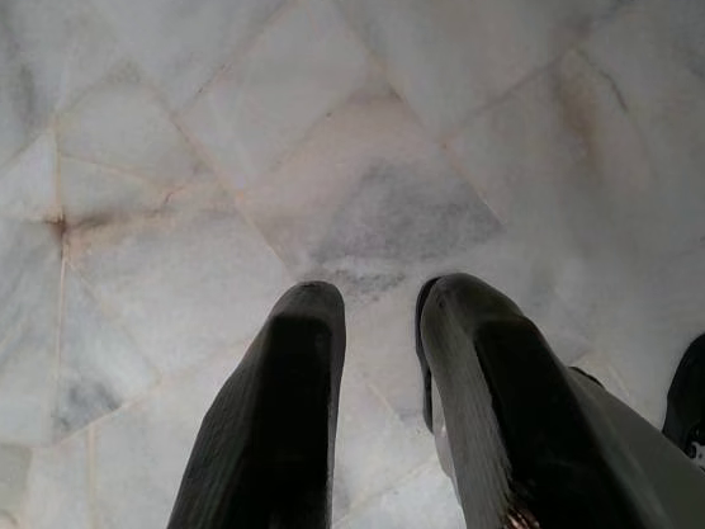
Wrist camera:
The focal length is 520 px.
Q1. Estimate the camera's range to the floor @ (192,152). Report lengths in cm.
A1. 69.5

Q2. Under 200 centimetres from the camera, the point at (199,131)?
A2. Yes.

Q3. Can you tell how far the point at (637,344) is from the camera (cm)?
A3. 63.1

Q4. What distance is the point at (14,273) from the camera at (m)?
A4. 0.732

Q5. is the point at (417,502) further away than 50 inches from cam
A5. No.

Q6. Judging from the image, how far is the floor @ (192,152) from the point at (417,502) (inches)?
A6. 21.4

